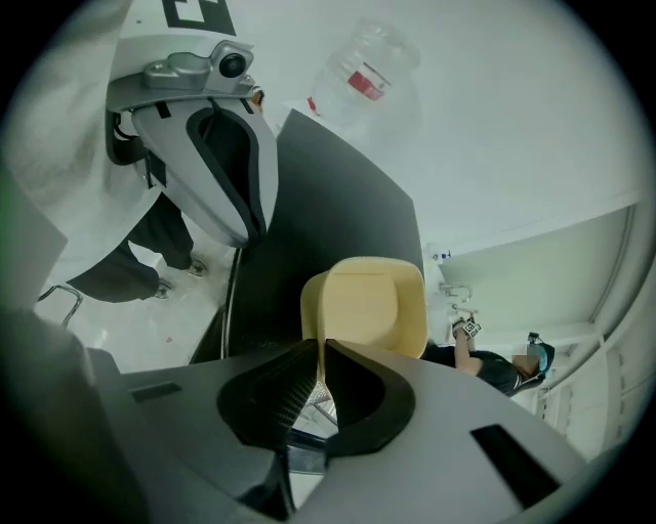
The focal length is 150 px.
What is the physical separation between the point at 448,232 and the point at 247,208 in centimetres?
114.2

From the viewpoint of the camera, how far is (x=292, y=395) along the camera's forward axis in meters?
0.076

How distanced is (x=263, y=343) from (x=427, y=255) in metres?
1.173

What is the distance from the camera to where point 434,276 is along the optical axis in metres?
1.098

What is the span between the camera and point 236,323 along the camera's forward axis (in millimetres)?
106

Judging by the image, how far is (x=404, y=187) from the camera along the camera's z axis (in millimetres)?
814

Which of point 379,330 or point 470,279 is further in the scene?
point 470,279

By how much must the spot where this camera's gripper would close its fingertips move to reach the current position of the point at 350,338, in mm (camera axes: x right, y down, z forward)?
(30, 24, 40)

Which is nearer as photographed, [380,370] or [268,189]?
[380,370]

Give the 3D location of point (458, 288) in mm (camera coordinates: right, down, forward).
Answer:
(1056, 204, 1014)

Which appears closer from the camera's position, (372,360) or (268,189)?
(372,360)

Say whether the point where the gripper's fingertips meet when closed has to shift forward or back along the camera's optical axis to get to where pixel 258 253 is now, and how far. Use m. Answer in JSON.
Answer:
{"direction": "forward", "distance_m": 0.022}

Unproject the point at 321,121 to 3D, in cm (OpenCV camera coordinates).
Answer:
(-2.6, -62.8, 54.3)

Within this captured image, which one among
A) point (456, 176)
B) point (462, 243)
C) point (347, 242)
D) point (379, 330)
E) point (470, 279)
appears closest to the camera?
point (379, 330)

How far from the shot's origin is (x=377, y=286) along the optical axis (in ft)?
0.535

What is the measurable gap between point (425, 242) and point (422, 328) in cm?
104.2

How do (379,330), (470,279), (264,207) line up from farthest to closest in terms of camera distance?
(470,279), (379,330), (264,207)

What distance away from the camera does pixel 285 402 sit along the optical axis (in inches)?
2.69

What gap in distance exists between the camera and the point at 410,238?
323 mm

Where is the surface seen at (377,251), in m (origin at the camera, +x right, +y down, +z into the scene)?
(0.079, -0.018, 0.235)

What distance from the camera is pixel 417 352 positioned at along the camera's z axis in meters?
0.153

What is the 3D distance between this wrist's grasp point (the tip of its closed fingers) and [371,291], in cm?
7.9

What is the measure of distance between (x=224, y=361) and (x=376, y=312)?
0.145 meters

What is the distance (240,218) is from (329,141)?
232 mm

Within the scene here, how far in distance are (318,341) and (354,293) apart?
0.210 ft

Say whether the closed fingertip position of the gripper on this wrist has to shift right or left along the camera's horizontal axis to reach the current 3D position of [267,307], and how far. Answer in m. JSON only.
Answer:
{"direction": "left", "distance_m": 0.044}

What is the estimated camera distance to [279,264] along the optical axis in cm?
13.8
